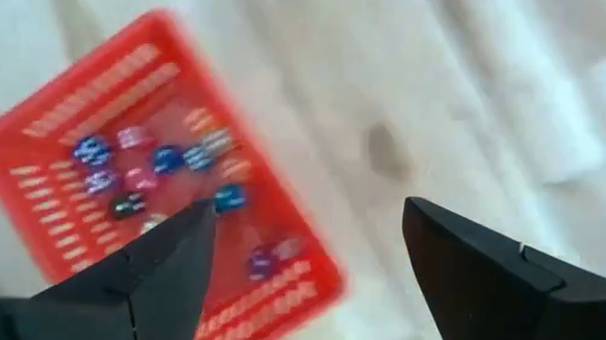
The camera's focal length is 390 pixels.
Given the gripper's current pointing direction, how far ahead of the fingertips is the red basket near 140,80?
Along the gripper's pointing direction, the red basket near 140,80 lies ahead of the fingertips by 4.5 inches.

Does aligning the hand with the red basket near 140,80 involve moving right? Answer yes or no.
No

